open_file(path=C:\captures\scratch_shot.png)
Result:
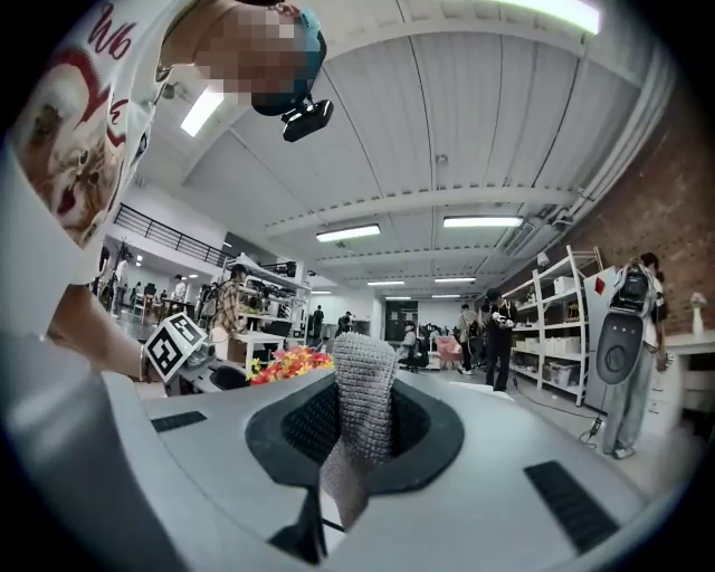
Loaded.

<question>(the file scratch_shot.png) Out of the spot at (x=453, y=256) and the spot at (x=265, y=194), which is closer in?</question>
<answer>The spot at (x=265, y=194)</answer>
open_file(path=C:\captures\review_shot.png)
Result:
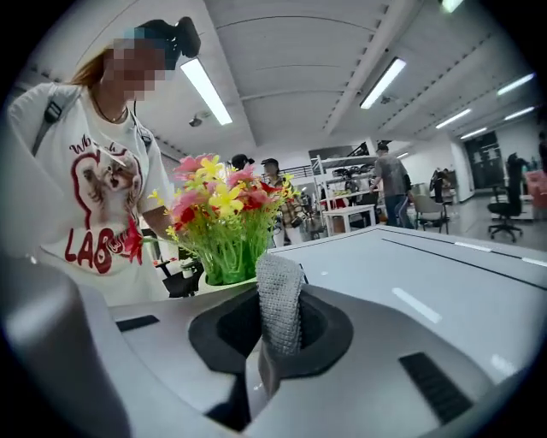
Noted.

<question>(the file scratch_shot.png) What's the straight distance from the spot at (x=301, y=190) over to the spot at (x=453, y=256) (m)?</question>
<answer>Approx. 3.73 m</answer>
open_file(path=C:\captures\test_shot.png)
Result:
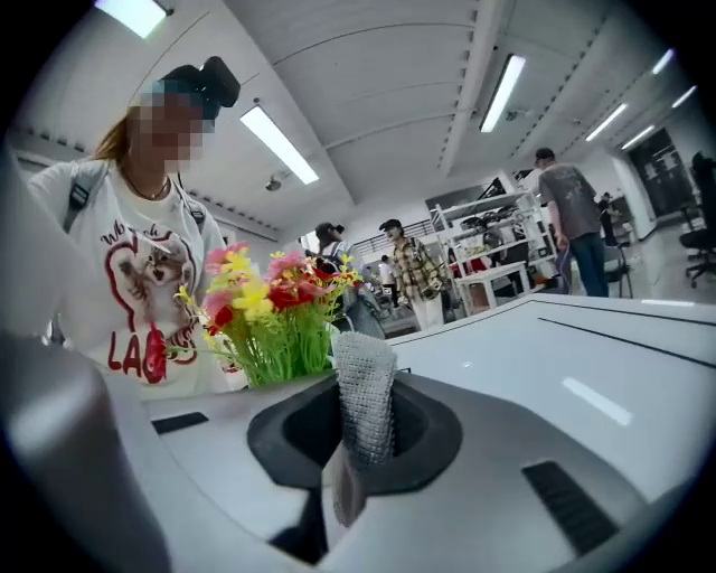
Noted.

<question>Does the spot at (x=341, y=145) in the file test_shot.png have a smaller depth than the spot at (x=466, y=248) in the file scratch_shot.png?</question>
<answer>Yep</answer>
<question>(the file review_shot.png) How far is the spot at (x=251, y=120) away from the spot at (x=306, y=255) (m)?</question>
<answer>Approx. 3.05 m</answer>
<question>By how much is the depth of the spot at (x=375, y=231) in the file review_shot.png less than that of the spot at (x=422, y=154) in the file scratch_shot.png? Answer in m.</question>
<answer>1.25 m</answer>
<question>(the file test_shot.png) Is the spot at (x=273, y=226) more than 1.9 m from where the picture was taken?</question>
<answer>Yep</answer>
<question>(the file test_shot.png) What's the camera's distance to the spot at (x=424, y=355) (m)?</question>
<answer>Approx. 0.29 m</answer>
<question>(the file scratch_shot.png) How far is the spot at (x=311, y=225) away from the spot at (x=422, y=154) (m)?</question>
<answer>Approx. 2.20 m</answer>
